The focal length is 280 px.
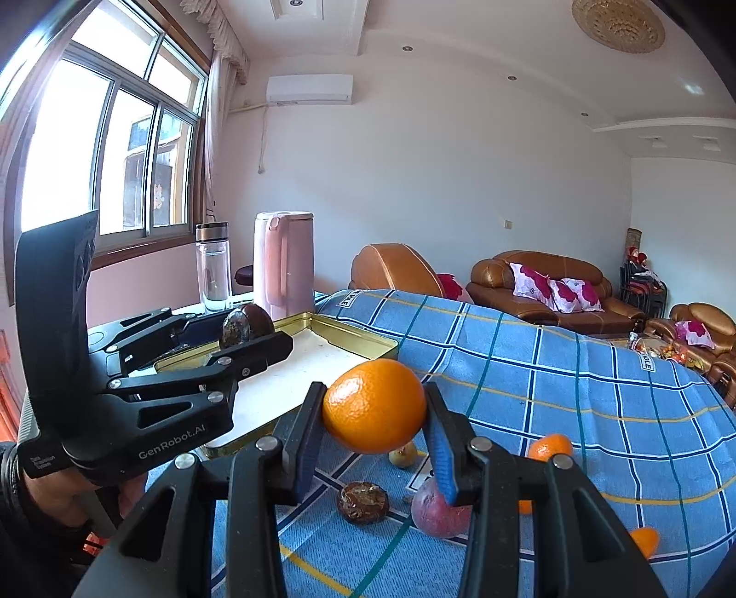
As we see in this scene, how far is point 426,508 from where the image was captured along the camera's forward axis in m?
0.157

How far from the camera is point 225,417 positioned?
0.340 ft

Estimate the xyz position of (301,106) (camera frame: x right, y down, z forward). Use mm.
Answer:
(-650, -1971, 2051)

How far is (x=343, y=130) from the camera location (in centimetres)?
219.8

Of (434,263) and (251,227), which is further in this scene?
(434,263)

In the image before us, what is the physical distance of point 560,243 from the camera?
9.035 ft

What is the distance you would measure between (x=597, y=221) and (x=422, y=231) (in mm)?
2577

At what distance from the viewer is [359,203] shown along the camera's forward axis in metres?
2.454

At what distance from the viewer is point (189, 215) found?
1.840 m

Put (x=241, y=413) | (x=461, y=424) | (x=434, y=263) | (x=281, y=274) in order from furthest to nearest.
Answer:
(x=434, y=263) > (x=281, y=274) > (x=241, y=413) > (x=461, y=424)

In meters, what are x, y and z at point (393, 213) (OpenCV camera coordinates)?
(0.208, -0.969, 2.519)

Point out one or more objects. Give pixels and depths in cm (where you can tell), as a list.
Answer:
- blue checked cloth (575, 390): 33.6 cm
- tray (350, 335): 44.7 cm
- small yellowish fruit (402, 455)
- reddish fruit (435, 510): 15.3 cm

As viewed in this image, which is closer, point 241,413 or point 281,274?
point 241,413

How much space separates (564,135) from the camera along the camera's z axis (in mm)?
2338

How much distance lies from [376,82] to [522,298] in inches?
96.41

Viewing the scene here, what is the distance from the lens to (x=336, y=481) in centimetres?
21.8

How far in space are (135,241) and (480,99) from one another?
10.851 feet

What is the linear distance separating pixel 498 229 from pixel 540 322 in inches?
46.70
